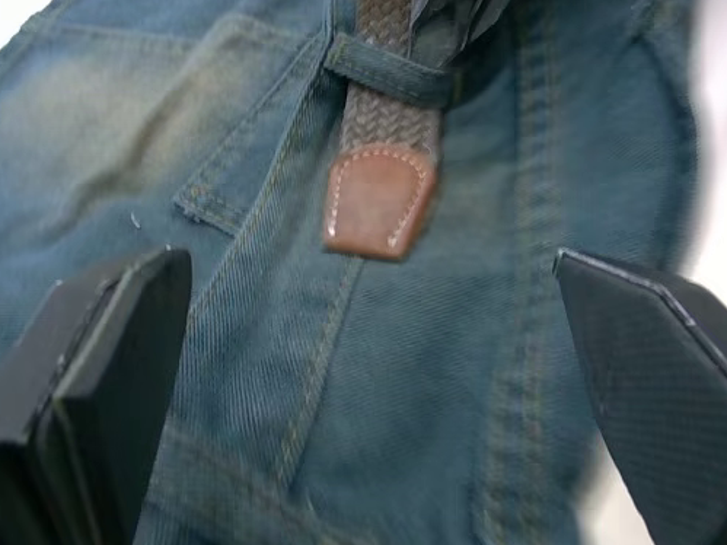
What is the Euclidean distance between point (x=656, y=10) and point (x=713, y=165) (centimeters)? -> 6.3 centimeters
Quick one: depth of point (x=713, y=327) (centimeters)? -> 7.1 centimeters
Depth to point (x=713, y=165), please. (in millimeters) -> 170 millimeters
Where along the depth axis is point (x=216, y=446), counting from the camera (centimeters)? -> 14.1 centimeters
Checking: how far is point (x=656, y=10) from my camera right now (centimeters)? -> 19.6 centimeters
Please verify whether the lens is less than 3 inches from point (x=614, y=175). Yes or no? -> No
